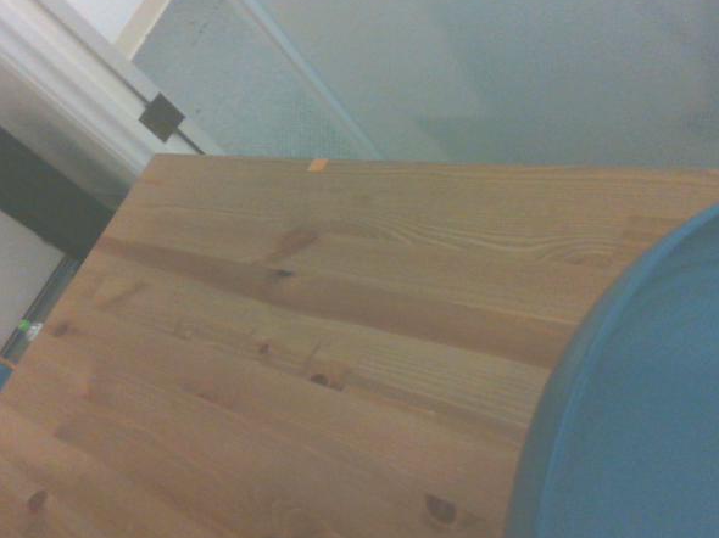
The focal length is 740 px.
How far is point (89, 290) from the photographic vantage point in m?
0.86

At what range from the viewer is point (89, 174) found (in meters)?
2.32

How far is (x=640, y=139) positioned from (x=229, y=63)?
2101 millimetres

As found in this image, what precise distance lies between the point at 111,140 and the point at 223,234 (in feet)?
4.60

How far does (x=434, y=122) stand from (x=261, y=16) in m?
0.31

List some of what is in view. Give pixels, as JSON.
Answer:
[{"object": "plate", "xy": [642, 410]}]

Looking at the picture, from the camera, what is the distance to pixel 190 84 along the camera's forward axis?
9.499 ft

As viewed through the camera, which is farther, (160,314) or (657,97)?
(657,97)

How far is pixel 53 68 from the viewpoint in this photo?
6.201 feet

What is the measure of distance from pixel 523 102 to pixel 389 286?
1.729 feet

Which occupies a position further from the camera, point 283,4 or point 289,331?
point 283,4

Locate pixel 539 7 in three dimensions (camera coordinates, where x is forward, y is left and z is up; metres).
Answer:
(0.867, -0.207, 0.301)

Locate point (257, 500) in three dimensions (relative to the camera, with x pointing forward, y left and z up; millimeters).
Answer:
(557, 77, -177)

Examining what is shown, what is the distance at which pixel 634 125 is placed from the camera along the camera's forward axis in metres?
0.96

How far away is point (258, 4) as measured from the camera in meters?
1.11

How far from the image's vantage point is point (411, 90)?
1.13m

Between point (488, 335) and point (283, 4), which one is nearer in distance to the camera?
point (488, 335)

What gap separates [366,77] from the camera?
45.47 inches
